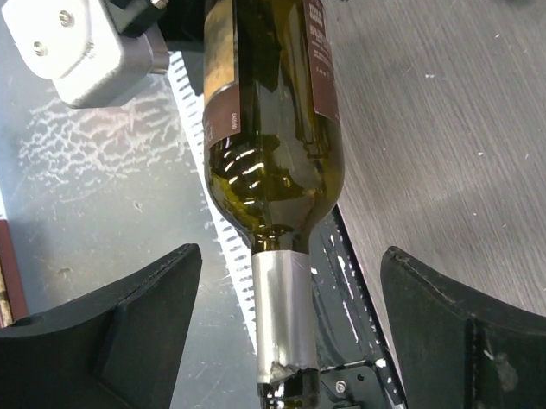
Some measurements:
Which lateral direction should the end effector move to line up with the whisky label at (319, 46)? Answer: right
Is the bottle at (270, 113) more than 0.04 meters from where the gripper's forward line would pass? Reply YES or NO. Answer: NO
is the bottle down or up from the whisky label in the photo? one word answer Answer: down
